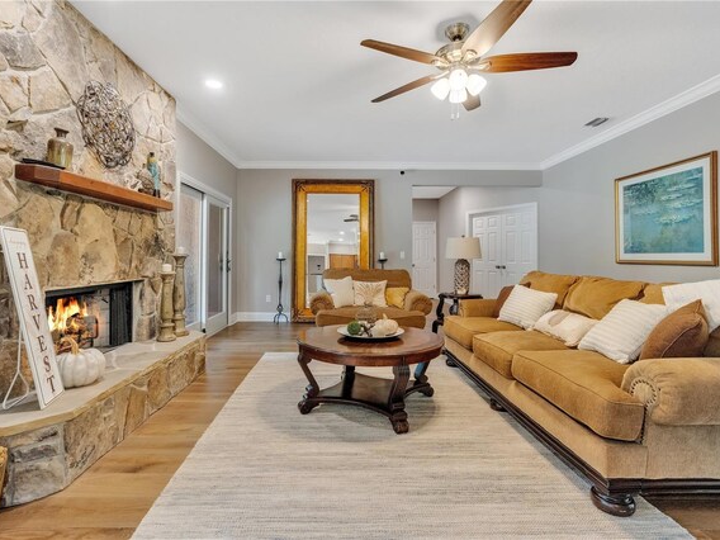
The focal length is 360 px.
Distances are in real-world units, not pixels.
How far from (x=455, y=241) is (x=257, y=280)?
319 centimetres

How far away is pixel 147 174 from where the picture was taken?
3028 mm

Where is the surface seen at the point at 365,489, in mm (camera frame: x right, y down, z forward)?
(25, 1000, 1655)

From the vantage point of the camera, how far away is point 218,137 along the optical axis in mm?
4662

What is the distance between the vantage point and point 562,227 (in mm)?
5589

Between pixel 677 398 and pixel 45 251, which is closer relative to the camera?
pixel 677 398

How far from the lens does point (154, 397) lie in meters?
2.42

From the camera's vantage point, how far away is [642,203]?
4.10 meters

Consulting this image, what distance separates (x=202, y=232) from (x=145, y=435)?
293cm

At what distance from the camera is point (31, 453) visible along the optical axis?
1566 mm

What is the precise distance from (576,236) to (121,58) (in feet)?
18.6

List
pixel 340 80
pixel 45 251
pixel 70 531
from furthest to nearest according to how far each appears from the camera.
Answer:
1. pixel 340 80
2. pixel 45 251
3. pixel 70 531

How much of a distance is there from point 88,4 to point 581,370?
3560mm

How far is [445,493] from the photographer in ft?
5.37

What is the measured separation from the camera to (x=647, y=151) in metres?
4.03

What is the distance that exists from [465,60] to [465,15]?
27cm

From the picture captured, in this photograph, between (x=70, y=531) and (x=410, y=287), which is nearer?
(x=70, y=531)

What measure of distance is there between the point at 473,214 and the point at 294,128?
15.1 feet

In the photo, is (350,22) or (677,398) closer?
(677,398)

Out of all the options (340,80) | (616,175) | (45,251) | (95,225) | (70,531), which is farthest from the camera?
(616,175)

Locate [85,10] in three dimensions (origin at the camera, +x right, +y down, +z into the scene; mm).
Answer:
(-1759, -1663, 2316)

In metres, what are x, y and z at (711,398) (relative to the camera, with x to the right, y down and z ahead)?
(1.36, 0.50, 1.42)

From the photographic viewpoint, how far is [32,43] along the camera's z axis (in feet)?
6.49
